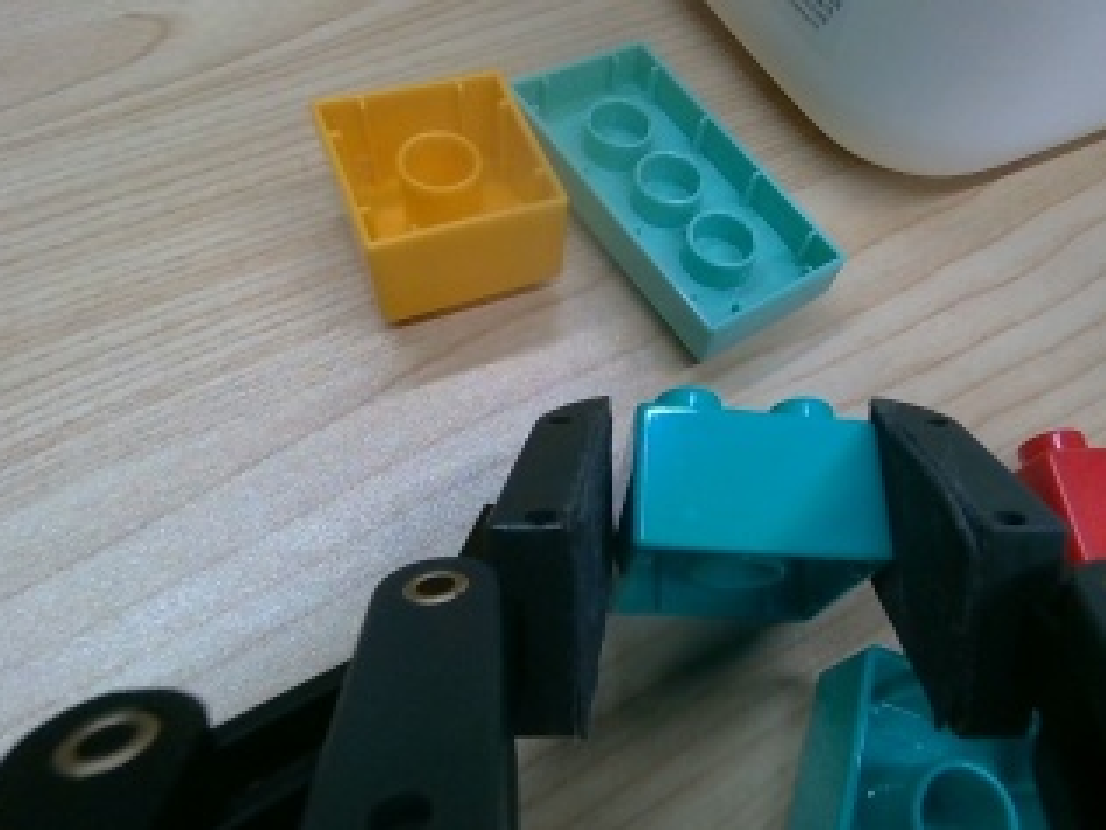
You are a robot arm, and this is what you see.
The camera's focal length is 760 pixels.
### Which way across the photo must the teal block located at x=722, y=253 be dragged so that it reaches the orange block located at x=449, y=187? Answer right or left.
Left

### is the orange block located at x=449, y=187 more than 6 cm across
No

